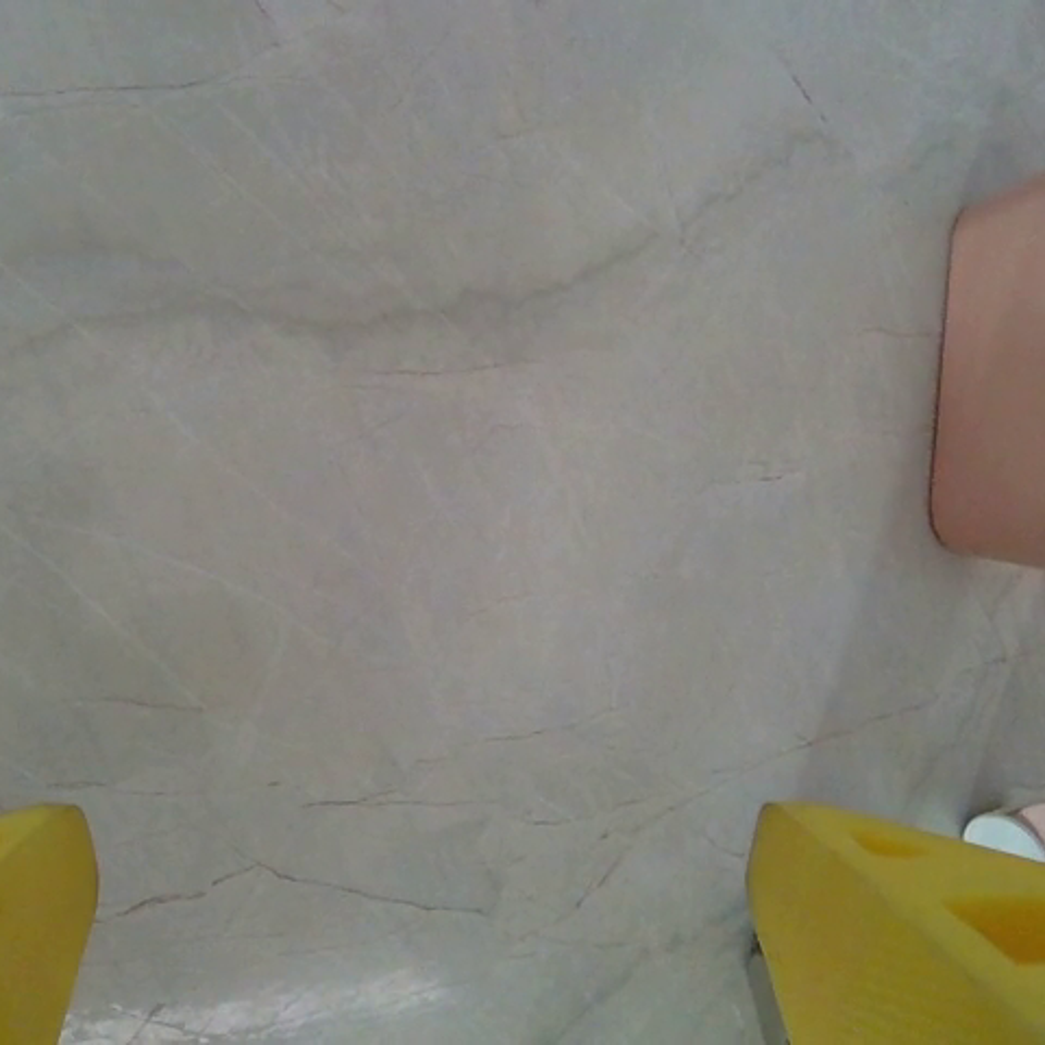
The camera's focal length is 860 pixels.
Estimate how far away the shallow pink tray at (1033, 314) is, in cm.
25.6
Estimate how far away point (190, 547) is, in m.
0.176
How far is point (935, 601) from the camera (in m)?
0.277
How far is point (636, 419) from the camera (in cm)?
22.5
